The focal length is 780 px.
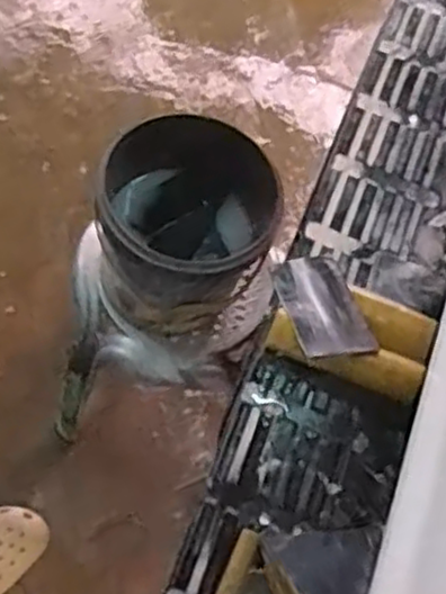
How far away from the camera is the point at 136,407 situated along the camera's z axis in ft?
5.033

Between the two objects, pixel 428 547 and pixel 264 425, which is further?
pixel 264 425

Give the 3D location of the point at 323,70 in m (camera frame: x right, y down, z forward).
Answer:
(0.262, -0.593, 1.999)

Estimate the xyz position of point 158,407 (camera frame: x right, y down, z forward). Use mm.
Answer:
(-127, 213, 1534)

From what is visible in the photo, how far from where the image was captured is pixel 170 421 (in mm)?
1521

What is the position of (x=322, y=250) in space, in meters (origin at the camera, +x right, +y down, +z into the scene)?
(0.101, -0.049, 0.797)

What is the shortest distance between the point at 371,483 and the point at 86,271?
587 mm

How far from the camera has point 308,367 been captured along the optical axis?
2.383 feet

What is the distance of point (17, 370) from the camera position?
154.7 centimetres

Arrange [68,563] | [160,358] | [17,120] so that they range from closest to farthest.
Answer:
1. [160,358]
2. [68,563]
3. [17,120]

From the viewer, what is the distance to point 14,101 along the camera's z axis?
71.52 inches

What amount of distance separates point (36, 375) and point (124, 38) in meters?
0.933

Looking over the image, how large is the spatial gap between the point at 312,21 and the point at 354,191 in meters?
1.667

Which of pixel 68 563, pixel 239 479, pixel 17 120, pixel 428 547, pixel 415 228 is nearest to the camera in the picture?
pixel 428 547

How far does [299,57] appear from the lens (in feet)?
6.637

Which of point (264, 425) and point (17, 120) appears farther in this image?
point (17, 120)

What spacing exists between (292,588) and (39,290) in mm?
1127

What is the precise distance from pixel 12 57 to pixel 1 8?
0.731 feet

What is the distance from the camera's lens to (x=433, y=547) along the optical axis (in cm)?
61.4

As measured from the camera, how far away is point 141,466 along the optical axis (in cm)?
148.1

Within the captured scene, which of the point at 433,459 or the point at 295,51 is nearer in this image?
the point at 433,459

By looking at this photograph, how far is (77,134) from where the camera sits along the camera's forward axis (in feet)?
5.905

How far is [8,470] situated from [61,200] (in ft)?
1.996
